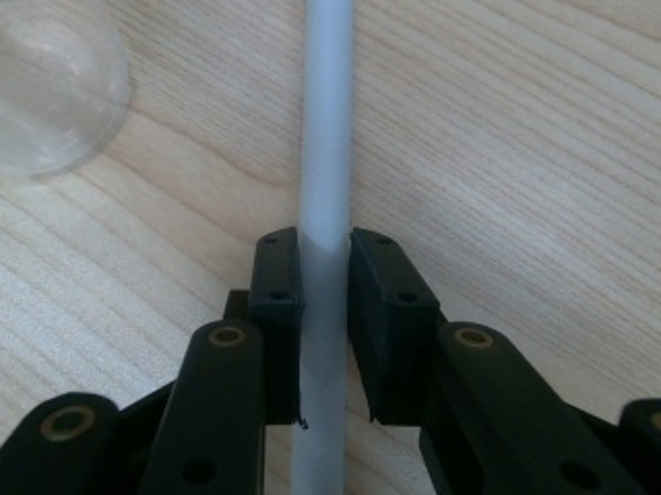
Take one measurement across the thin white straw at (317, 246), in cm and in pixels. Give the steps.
Actual size ≈ 1.0 cm
Edges: (297, 246), (347, 248)
Size in pixels = √((347 - 297)² + (248 - 246)²) = 50 px
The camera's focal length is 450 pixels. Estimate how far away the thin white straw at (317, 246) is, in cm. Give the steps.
Distance = focal length × actual size / size in pixels = 450 × 1.0 / 50 = 9.0 cm
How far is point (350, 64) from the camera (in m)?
0.100
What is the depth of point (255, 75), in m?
0.117
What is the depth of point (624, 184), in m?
0.115
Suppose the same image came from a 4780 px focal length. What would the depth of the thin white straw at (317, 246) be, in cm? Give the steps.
Distance = focal length × actual size / size in pixels = 4780 × 1.0 / 50 = 95.6 cm
